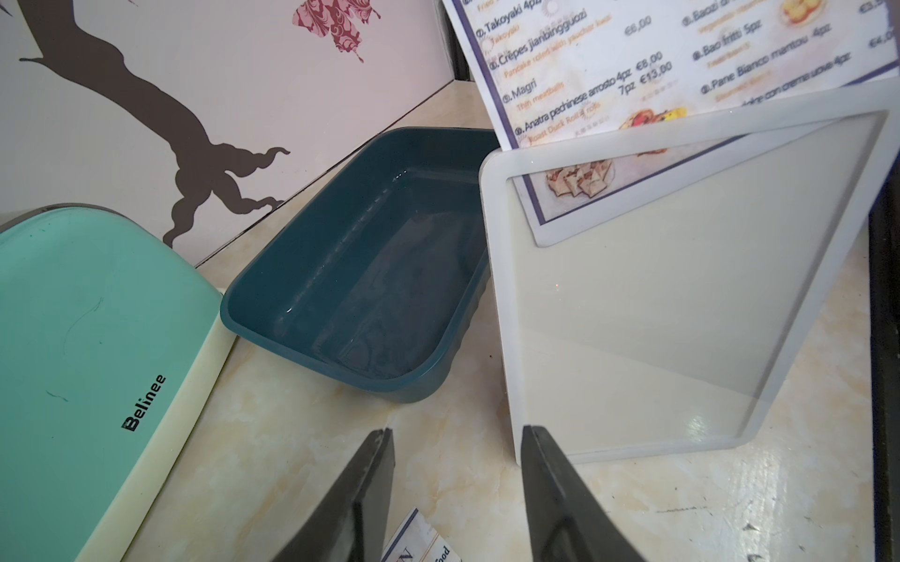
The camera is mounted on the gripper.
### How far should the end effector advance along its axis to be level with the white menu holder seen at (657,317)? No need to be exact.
3 in

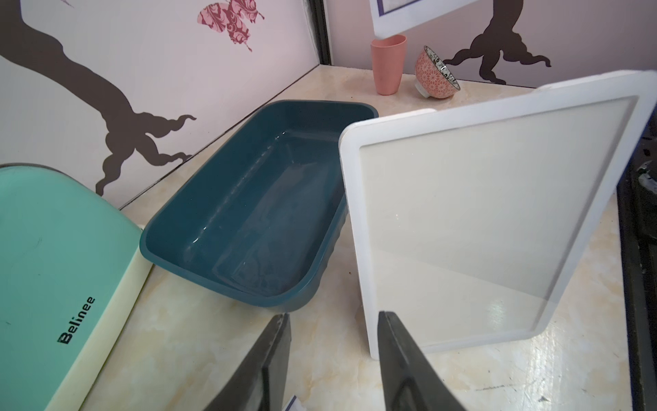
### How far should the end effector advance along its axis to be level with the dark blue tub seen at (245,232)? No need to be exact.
9 in

